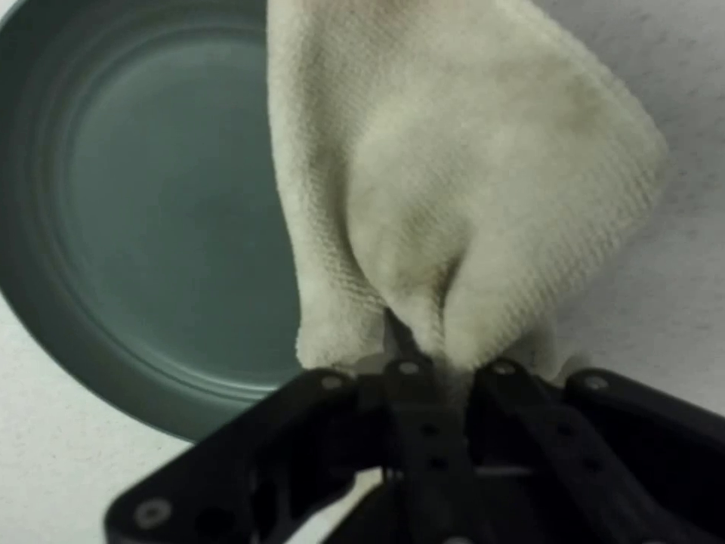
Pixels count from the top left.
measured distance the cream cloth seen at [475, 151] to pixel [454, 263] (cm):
3.1
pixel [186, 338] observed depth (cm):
31.3
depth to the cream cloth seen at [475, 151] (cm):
15.4
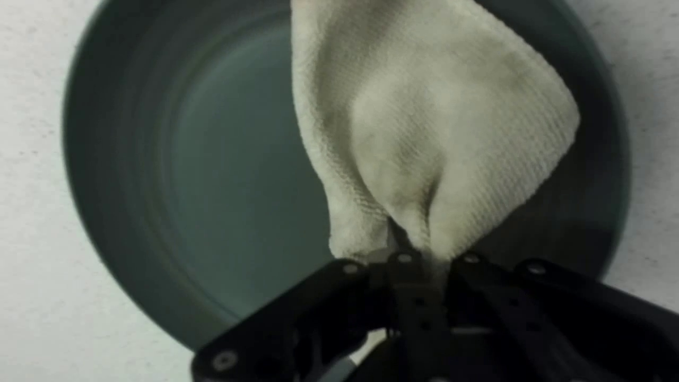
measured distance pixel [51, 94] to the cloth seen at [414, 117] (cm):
19.6
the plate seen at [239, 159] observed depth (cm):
20.6
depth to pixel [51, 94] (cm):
21.1
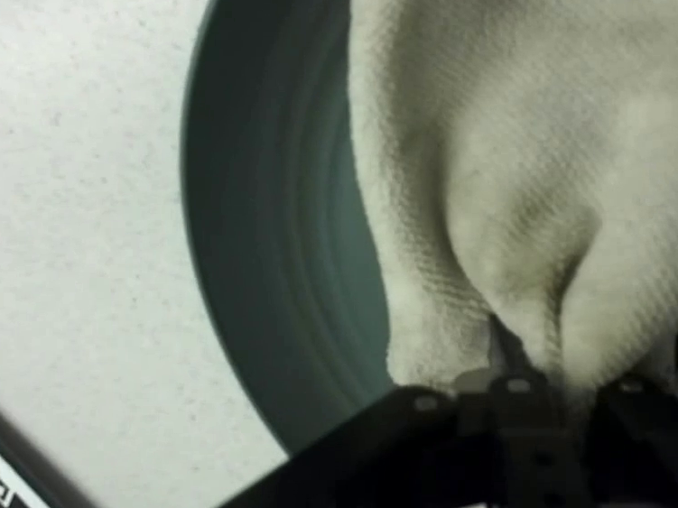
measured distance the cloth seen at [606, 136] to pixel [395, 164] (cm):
4.8
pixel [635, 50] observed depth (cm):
14.0
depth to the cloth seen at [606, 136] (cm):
14.5
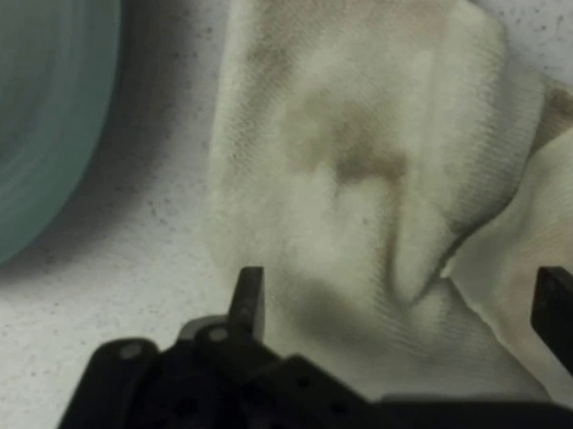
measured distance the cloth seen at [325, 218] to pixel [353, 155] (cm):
2.4
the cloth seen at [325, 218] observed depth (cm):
17.2
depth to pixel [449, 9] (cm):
16.9
